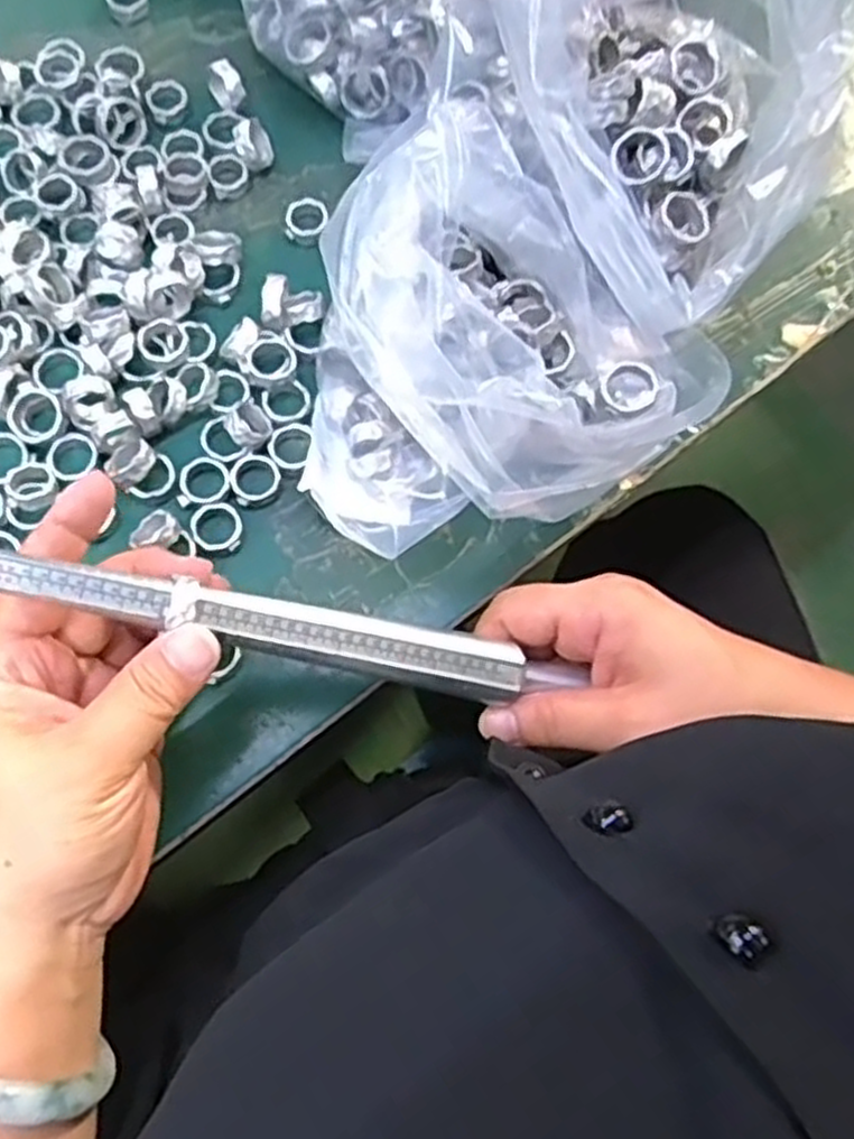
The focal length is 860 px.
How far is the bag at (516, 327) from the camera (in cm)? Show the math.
Endpoints: (370, 160), (654, 459)
Real size ≈ 16.0 cm
Apparent size = √((654 - 370)² + (459 - 160)²) = 412 px
Distance from the camera = focal length · real size / apparent size = 860 · 16.0 / 412 = 33.4 cm
